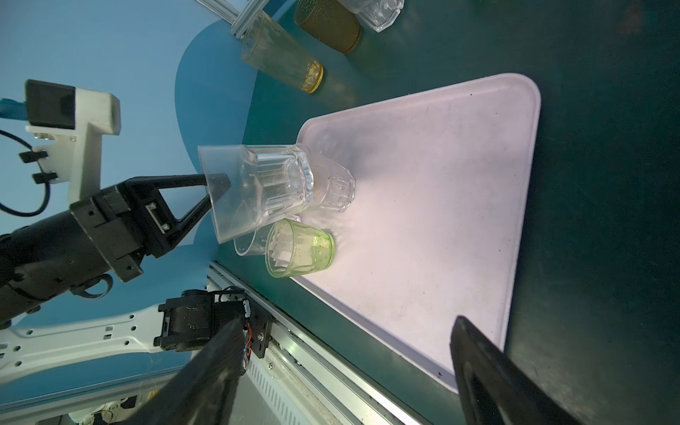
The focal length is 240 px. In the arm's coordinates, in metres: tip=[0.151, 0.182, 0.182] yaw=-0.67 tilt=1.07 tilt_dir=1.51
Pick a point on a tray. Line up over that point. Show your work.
Tray: pixel (442, 202)
Where the gripper would land: (481, 304)
Gap right in the picture: about -0.021 m
Gap up in the picture: about 0.093 m
Picture right, in the arm's axes = (cos(yaw), sin(yaw)) = (cos(-0.67), sin(-0.67)) = (0.784, -0.621)
Picture up, in the arm's axes = (-sin(yaw), cos(yaw)) = (0.621, 0.784)
Move = gap right * picture right + gap up * picture up = -0.021 * (0.784, -0.621) + 0.093 * (0.621, 0.784) = (0.041, 0.086) m
Goal = tip + move = (0.151, 0.182) + (0.041, 0.086) = (0.192, 0.268) m
Distance to move = sqrt(0.041^2 + 0.086^2) = 0.095 m
Already lined up (within 0.02 m)? 0.095 >= 0.02, so no
